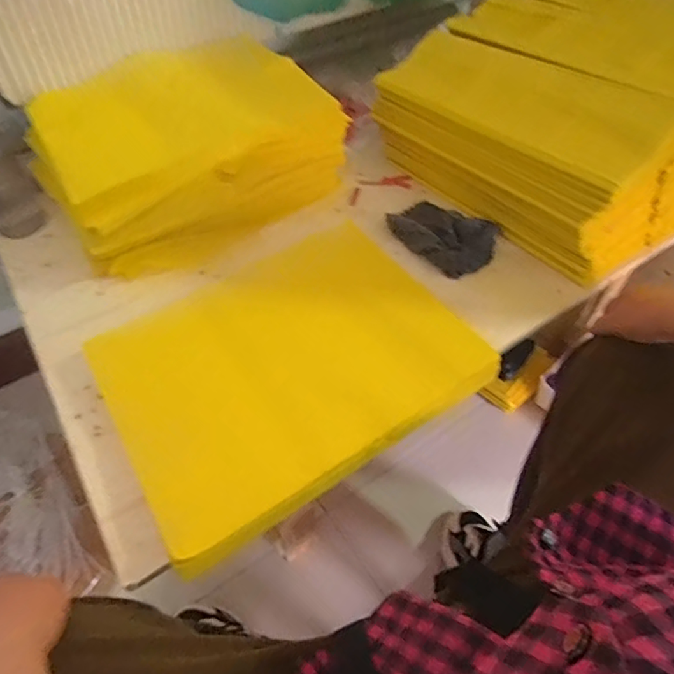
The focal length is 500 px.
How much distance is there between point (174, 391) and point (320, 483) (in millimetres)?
175

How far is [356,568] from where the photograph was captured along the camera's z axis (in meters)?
0.822

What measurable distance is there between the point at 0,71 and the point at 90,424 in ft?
1.662

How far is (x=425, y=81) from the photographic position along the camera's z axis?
66.9 cm

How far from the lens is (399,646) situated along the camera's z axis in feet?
1.015

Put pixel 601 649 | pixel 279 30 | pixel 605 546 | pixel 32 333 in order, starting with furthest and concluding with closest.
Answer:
pixel 279 30
pixel 32 333
pixel 605 546
pixel 601 649

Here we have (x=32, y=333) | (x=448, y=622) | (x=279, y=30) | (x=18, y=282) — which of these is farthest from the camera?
(x=279, y=30)

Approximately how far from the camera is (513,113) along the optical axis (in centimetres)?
59.2

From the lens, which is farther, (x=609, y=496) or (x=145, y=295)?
(x=145, y=295)

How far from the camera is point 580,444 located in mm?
532

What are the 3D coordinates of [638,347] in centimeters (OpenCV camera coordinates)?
(30.1, 1.0, 51.9)

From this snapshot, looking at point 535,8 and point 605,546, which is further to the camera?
point 535,8

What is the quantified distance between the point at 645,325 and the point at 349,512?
55.0cm

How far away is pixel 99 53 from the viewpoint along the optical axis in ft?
2.321

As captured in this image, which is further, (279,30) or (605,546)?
(279,30)

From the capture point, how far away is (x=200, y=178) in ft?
2.038

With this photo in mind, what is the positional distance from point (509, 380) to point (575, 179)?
1.637 feet

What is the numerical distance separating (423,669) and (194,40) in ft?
2.802

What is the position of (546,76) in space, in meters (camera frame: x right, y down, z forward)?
(0.243, -0.304, 0.593)

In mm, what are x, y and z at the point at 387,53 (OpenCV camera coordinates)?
(108, -617, 1092)

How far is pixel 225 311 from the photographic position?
0.566 meters

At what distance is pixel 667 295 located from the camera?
1.615 feet

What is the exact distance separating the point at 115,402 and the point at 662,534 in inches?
19.24
